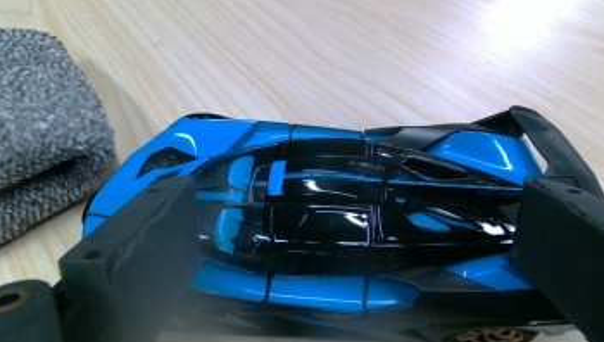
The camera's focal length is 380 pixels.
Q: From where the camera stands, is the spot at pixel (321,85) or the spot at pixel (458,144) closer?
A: the spot at pixel (458,144)
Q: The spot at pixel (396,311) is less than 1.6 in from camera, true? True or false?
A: false
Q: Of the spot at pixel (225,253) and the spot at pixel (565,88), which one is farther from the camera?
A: the spot at pixel (565,88)
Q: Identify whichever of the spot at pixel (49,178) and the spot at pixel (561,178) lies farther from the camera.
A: the spot at pixel (49,178)
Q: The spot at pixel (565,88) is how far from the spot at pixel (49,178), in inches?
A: 8.8 in
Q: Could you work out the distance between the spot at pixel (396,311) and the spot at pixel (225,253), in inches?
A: 1.8 in
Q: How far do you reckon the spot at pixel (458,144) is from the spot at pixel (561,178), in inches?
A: 1.2 in
